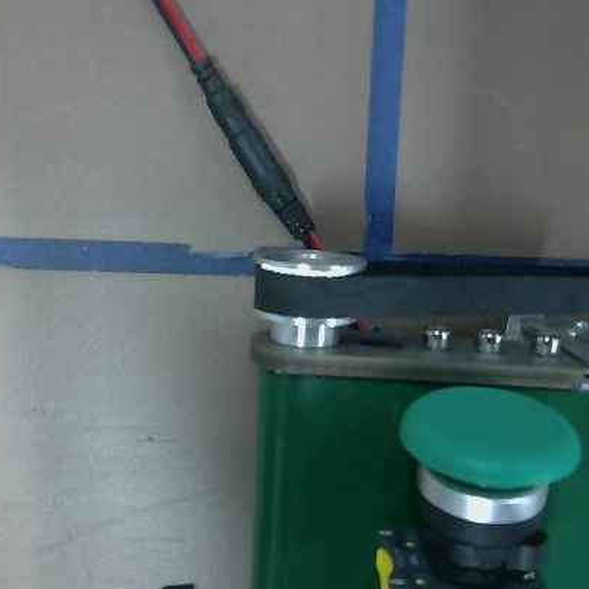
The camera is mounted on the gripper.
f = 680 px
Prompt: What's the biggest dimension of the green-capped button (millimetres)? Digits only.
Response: 41

